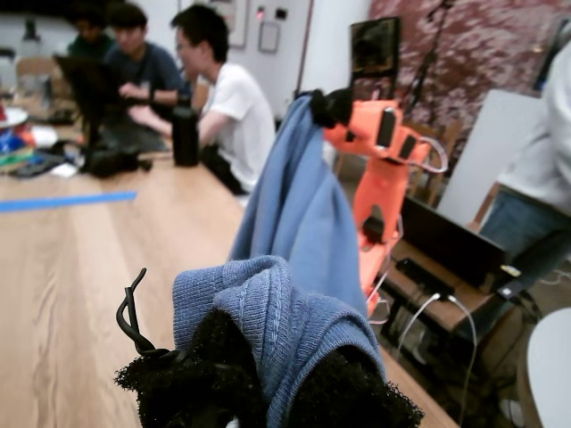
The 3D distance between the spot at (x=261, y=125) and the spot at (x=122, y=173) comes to 21.6 inches.
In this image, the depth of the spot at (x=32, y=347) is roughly 15.7 inches.
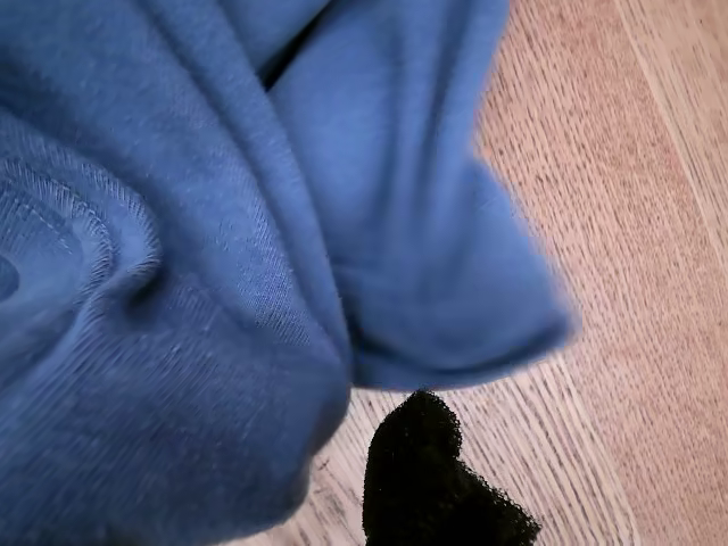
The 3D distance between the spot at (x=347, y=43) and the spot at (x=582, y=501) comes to 6.8 inches.
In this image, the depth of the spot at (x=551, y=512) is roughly 5.6 inches.
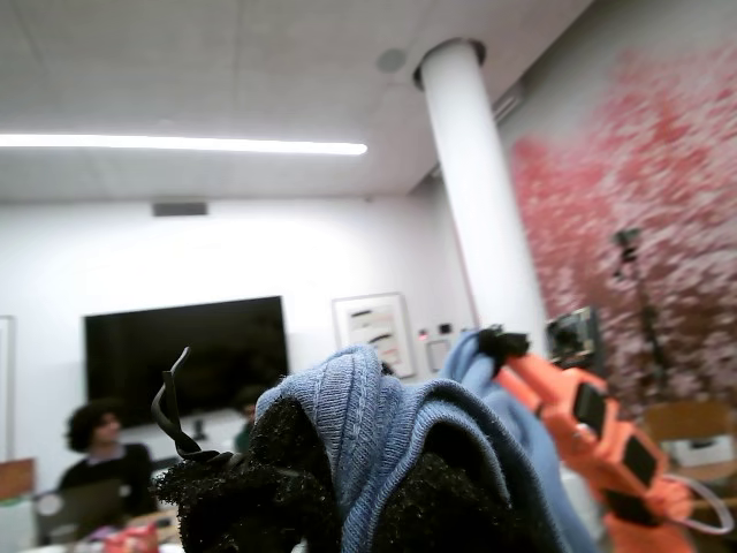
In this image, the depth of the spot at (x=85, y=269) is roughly 110.9 inches.
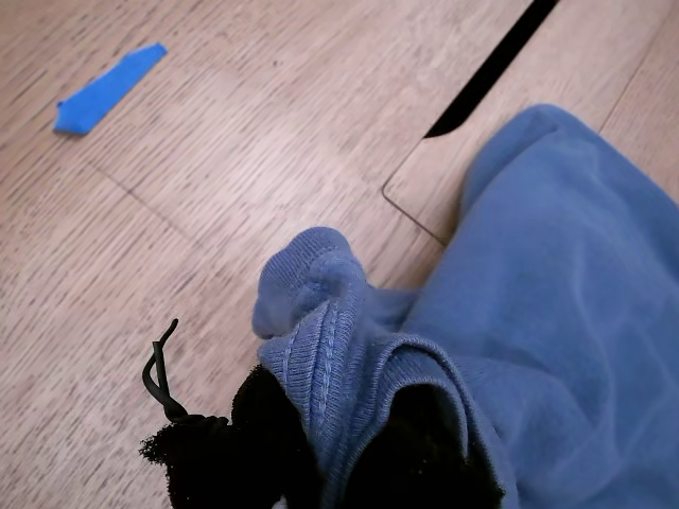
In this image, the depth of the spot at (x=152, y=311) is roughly 6.3 inches.
